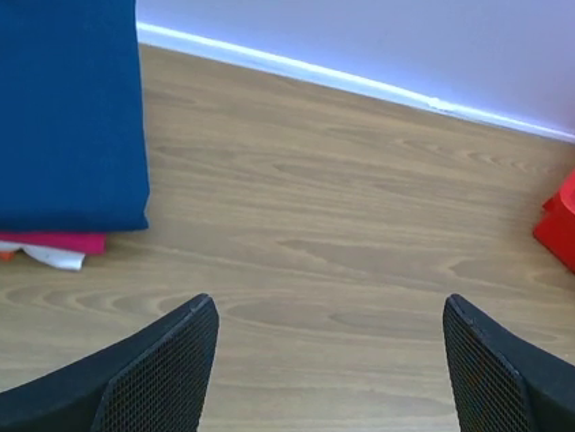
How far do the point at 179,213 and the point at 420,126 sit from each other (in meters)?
0.332

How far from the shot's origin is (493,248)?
59.1 cm

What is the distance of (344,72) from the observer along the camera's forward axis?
27.02 inches

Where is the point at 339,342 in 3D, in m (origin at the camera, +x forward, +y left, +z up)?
(0.481, -0.048, -0.116)

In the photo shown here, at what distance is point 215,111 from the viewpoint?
1.956 feet

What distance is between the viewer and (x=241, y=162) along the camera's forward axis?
22.30 inches

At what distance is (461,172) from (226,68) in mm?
307

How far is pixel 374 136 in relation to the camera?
0.639 meters

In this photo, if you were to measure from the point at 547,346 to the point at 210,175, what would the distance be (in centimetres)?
39.6

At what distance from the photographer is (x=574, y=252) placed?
0.581 meters

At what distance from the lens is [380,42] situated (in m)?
0.647

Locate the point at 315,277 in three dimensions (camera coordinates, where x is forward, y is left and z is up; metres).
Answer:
(0.513, -0.028, -0.059)

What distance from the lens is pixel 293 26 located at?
25.06 inches

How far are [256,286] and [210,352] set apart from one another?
34.6cm

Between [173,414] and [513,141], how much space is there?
696mm

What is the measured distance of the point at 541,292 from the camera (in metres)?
0.574

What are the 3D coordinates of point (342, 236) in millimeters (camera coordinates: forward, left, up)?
(547, -57, -21)

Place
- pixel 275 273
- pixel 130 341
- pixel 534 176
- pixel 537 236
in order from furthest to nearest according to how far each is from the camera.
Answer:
1. pixel 534 176
2. pixel 537 236
3. pixel 275 273
4. pixel 130 341

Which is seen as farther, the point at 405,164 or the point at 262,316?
the point at 405,164

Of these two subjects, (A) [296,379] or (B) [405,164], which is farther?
(B) [405,164]

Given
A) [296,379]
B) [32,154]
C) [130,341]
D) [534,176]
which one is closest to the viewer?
[130,341]

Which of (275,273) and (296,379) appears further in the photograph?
(275,273)

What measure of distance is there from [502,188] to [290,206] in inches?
11.20
